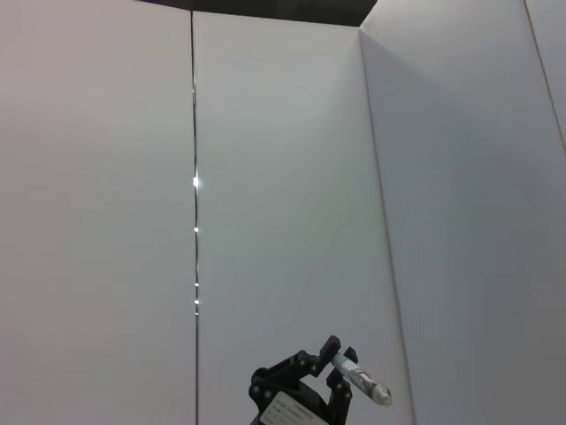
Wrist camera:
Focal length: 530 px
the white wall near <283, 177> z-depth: 98.7 cm
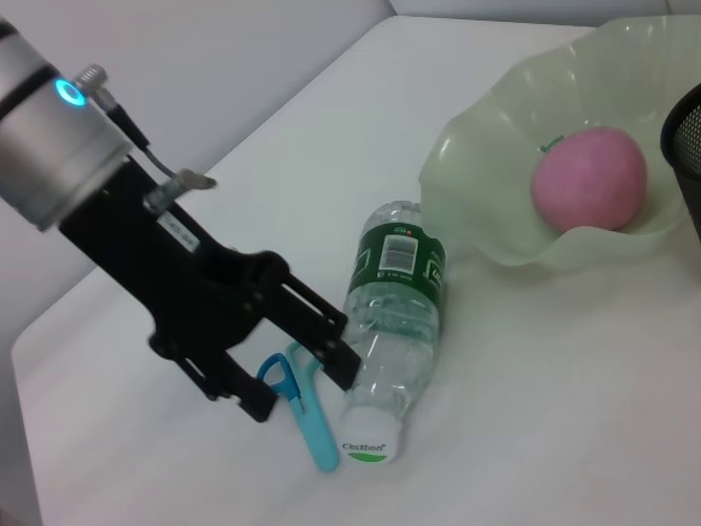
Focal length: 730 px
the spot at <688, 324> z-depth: 36.8 cm
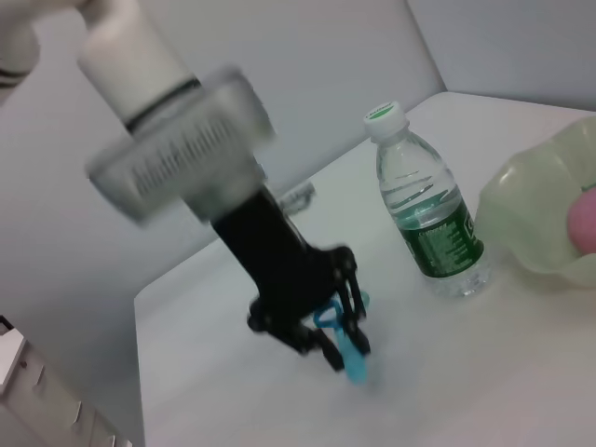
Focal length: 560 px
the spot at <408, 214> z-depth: 45.5 cm
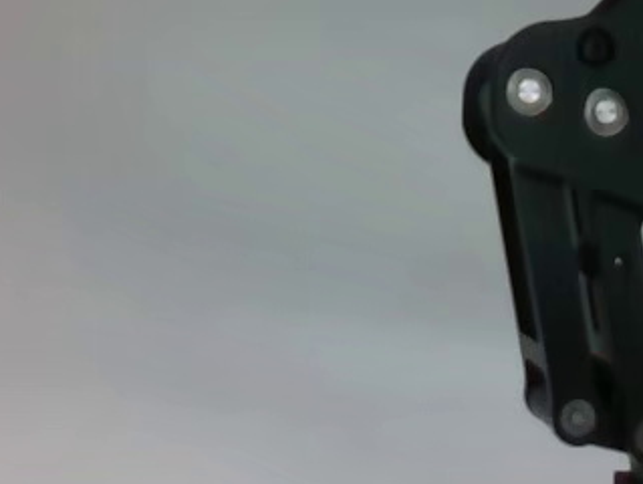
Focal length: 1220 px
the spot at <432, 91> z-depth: 38.5 cm
